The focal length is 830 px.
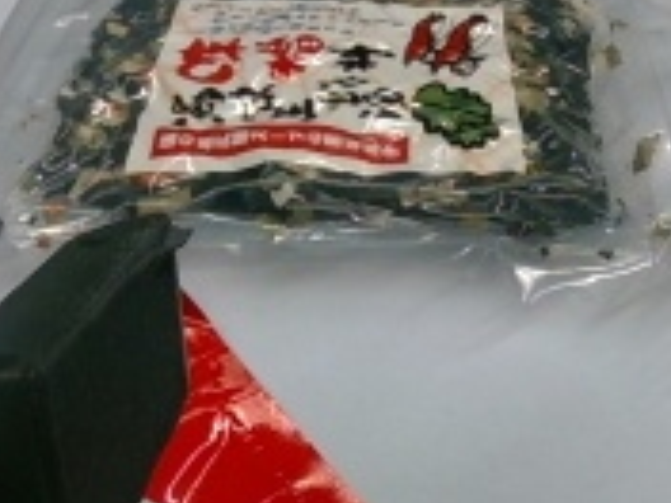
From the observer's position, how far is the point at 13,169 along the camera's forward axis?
0.842ft

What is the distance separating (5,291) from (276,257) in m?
0.075

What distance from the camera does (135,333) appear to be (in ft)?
0.309

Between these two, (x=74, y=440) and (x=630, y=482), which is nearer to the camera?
(x=74, y=440)

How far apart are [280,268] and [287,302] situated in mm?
13

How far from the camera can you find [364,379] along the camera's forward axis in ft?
0.700

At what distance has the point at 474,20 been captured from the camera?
306 mm

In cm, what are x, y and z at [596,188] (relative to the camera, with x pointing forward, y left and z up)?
(24.2, -7.8, 1.9)

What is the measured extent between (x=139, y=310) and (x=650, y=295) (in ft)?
0.576

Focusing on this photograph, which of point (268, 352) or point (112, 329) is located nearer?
point (112, 329)

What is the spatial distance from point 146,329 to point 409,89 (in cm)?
19.3

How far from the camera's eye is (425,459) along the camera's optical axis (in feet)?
0.645

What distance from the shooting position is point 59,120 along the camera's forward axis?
0.889 feet

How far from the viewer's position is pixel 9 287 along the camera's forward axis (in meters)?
0.237

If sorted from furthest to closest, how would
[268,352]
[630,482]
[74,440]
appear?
[268,352] → [630,482] → [74,440]

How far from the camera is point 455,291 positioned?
23.4cm

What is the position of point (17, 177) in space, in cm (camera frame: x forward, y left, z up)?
(25.4, 9.3, 2.1)

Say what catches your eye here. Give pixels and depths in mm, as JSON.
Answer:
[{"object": "packet", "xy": [329, 112], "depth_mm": 265}]
